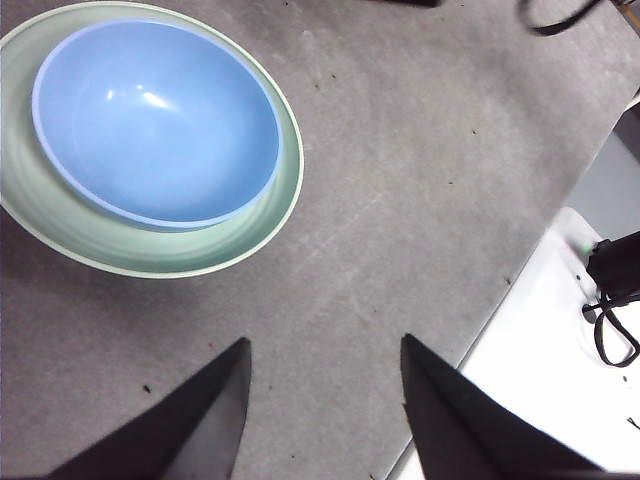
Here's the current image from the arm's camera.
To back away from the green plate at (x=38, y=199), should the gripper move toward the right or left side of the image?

right

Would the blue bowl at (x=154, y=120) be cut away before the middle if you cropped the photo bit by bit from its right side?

no

